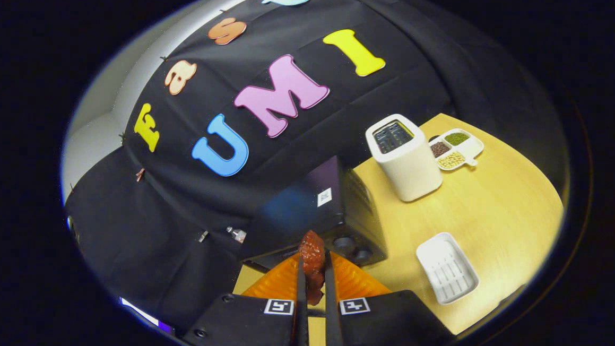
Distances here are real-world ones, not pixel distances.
How far would I have to move to get from the spot at (437, 273) to the spot at (166, 191) in a straight line?
Somewhere around 135.9 centimetres.
I'd like to know the distance between the spot at (378, 209) and the spot at (394, 122).
I get 27.3 centimetres.
which is deeper the spot at (437, 273) or the spot at (166, 191)
I think the spot at (166, 191).
Of the spot at (378, 209) and the spot at (232, 89), which has the smaller depth?
The spot at (378, 209) is closer.
What's nearer the camera in this picture, the spot at (394, 122) or the spot at (230, 201)?
The spot at (394, 122) sits closer.
